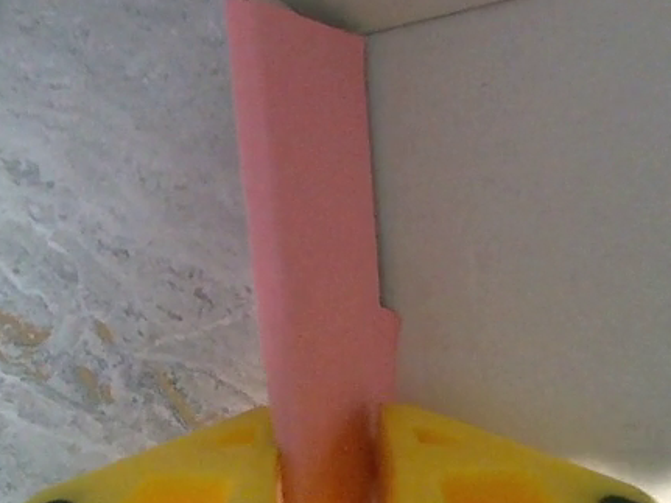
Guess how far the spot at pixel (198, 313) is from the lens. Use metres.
Roughly 0.107 metres from the viewpoint.
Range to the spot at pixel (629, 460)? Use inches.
It's about 3.9 inches away.
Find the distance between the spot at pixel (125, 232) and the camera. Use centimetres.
Looks like 10.8 centimetres.
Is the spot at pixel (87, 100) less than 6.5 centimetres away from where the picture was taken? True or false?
False.
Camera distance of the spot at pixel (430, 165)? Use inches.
3.9 inches.
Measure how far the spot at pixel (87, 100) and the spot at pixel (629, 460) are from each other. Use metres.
The distance is about 0.110 metres.
